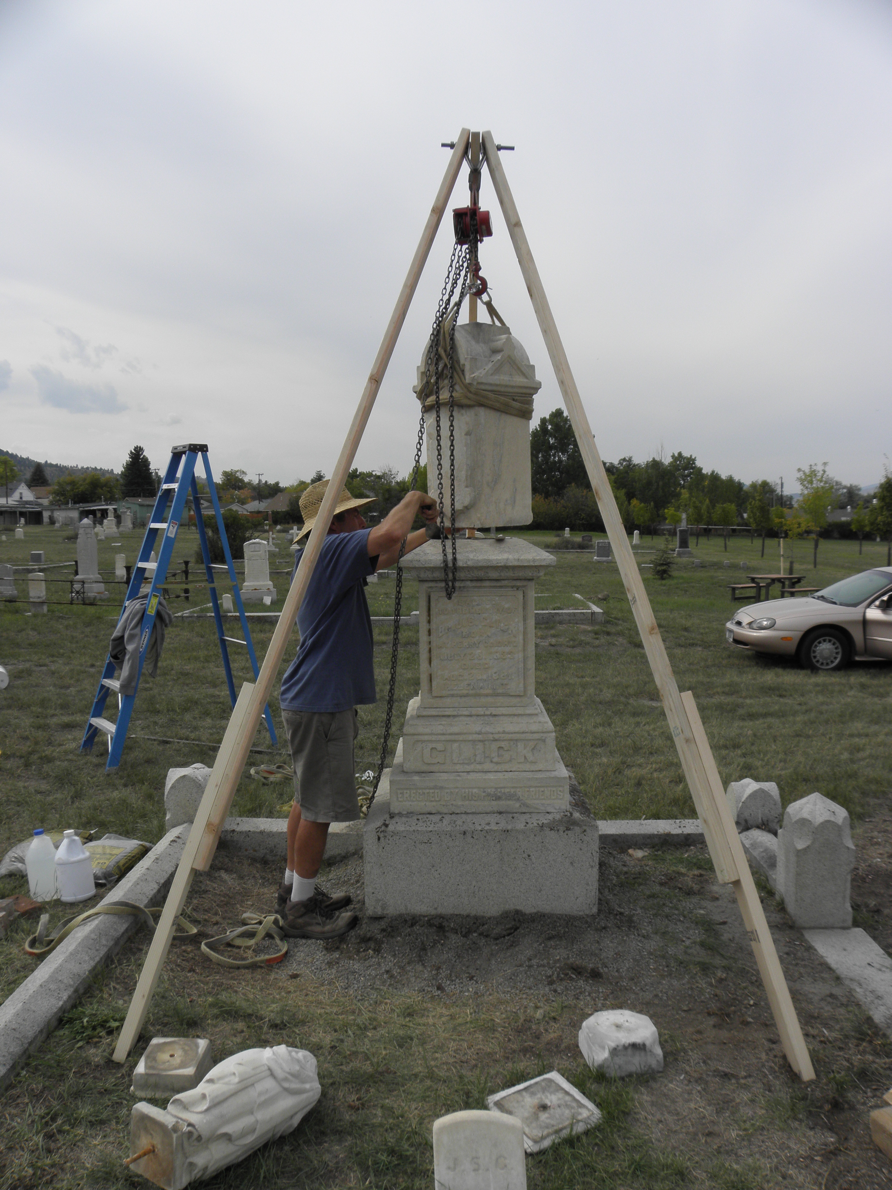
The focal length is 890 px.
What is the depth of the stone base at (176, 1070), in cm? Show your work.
Endpoints: (136, 1067), (212, 1067)
Actual span ≈ 22.5 cm
Span in the image = 212 − 136 = 76 px
Depth = focal length × actual span ÷ span in the image = 890 × 22.5 ÷ 76 = 263.5 cm
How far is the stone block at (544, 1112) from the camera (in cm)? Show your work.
Endpoints: (487, 1099), (601, 1117)
Actual span ≈ 30.8 cm
Span in the image = √((601 − 487)² + (1117 − 1099)²) = 115 px
Depth = focal length × actual span ÷ span in the image = 890 × 30.8 ÷ 115 = 238.4 cm
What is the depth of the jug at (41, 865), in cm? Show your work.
Endpoints: (40, 828), (42, 901)
Actual span ≈ 33.0 cm
Span in the image = √((42 − 40)² + (901 − 828)²) = 73 px
Depth = focal length × actual span ÷ span in the image = 890 × 33.0 ÷ 73 = 402.3 cm
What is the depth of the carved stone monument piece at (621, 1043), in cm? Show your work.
Endpoints: (578, 1043), (659, 1043)
Actual span ≈ 24.7 cm
Span in the image = 659 − 578 = 81 px
Depth = focal length × actual span ÷ span in the image = 890 × 24.7 ÷ 81 = 271.4 cm
